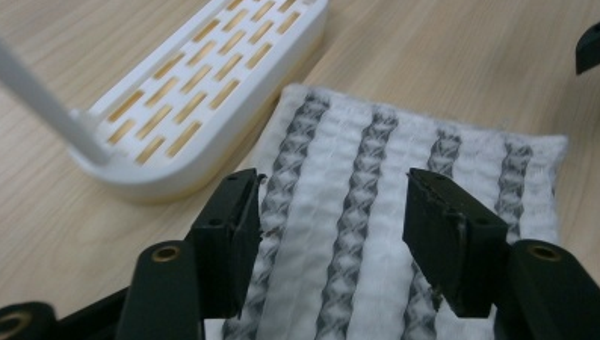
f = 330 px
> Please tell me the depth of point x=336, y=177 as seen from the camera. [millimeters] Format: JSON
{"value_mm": 156}
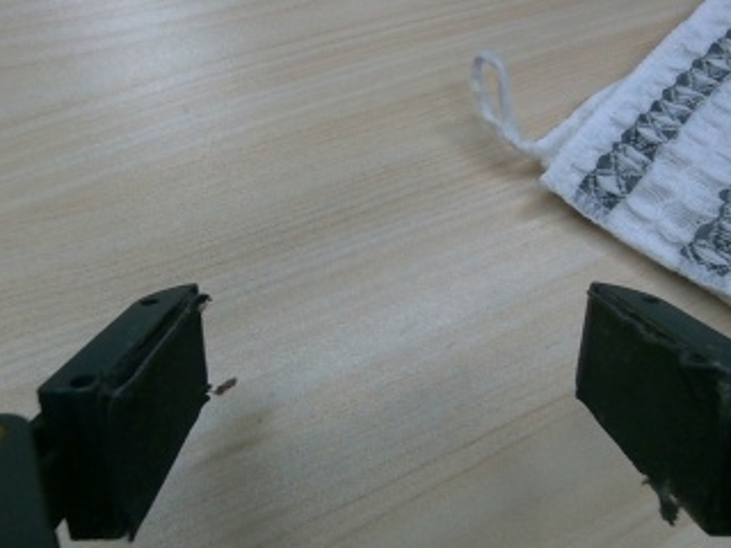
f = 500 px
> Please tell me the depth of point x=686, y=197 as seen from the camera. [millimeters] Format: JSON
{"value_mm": 151}
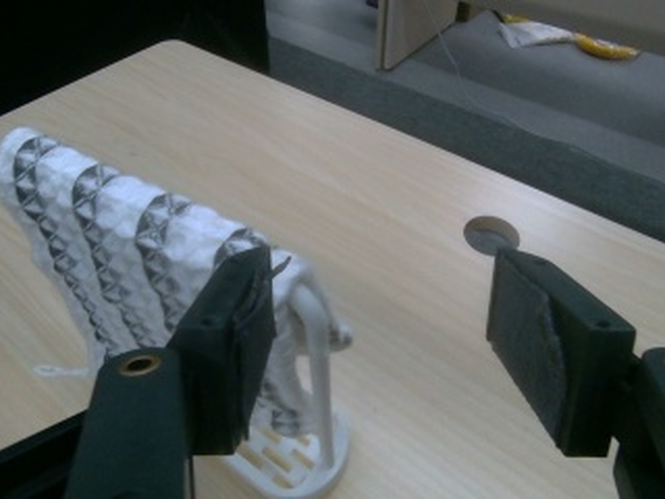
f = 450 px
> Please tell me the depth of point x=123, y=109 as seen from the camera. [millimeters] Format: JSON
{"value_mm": 549}
